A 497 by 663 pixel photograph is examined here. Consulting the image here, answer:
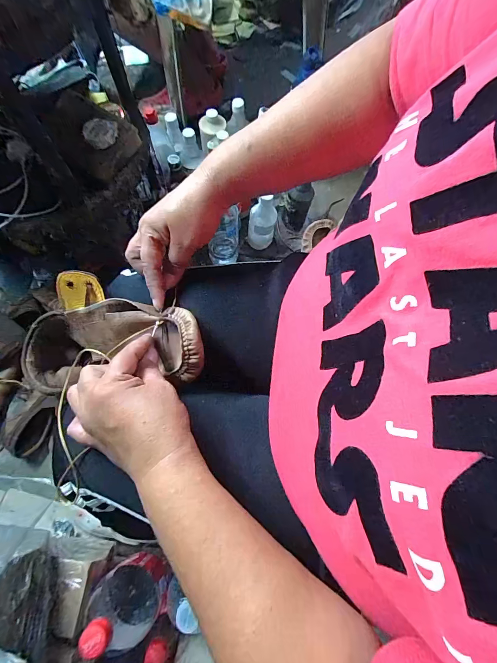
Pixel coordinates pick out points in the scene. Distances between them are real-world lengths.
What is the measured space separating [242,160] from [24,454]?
708 mm

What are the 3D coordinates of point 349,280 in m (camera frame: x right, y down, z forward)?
(0.061, -0.030, 0.186)

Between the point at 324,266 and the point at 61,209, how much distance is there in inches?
20.33

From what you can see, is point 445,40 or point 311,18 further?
point 311,18

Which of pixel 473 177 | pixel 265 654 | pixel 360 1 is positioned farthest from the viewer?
pixel 360 1

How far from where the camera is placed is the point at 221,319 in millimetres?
322

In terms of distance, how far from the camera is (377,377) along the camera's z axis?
148mm

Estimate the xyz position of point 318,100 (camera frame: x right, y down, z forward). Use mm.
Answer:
(59, -197, 264)

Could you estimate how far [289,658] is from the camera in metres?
0.16

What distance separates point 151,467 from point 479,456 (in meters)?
0.20

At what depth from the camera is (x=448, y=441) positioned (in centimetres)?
11.1

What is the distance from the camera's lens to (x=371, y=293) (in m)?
0.17

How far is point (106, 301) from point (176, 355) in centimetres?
8.8

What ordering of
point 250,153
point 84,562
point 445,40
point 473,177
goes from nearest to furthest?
point 473,177 → point 445,40 → point 250,153 → point 84,562

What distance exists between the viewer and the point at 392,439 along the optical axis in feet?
0.42

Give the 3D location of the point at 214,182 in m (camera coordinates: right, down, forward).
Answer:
(-0.032, -0.137, 0.286)

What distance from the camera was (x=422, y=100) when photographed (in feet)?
0.59

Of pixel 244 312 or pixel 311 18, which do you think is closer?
pixel 244 312

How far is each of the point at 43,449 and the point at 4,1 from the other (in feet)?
2.30

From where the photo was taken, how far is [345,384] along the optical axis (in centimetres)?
16.8

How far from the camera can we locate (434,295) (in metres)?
0.14

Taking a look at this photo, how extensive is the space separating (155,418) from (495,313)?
212mm

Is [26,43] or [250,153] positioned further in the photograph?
[26,43]
